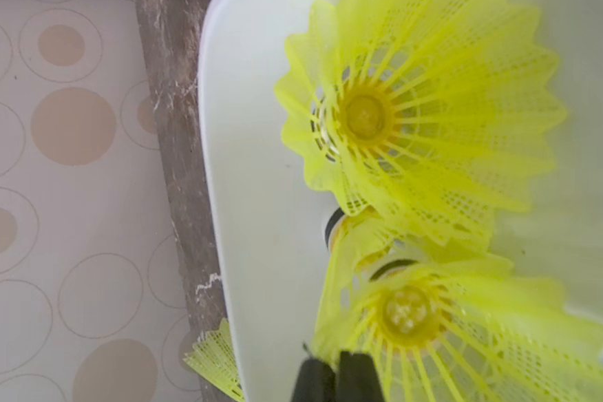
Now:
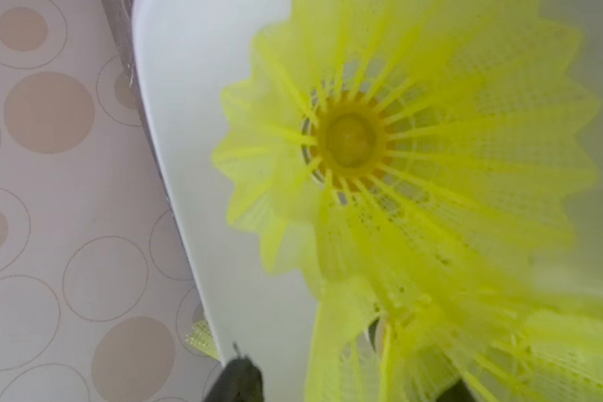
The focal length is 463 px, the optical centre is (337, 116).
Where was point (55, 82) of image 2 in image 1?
[83, 98]
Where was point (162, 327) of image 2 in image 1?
[148, 353]
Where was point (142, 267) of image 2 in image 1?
[138, 289]
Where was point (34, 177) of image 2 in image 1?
[49, 186]
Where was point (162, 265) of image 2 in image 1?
[157, 289]
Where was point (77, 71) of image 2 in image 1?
[105, 90]
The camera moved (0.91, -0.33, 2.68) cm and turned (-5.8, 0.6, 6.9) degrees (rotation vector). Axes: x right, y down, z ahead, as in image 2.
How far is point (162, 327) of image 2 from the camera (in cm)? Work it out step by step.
In image 1: (148, 353)
Lens distortion: small, but non-square pixels can throw off triangulation
Estimated depth: about 65.4 cm
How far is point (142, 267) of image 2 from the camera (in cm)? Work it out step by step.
In image 1: (138, 289)
Lens distortion: small, but non-square pixels can throw off triangulation
Estimated depth: about 65.4 cm
